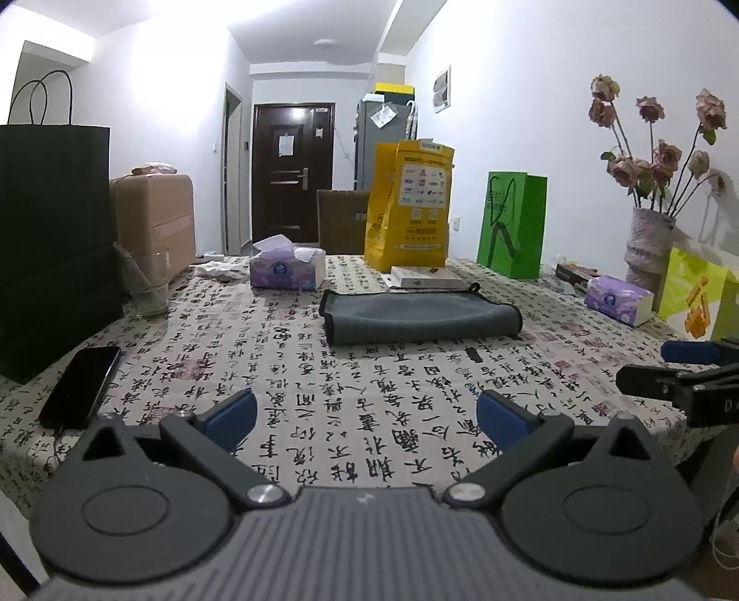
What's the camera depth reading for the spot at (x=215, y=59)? 249.7 cm
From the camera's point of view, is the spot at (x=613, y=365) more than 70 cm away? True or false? false
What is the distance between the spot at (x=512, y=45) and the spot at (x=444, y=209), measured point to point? 128.2 cm
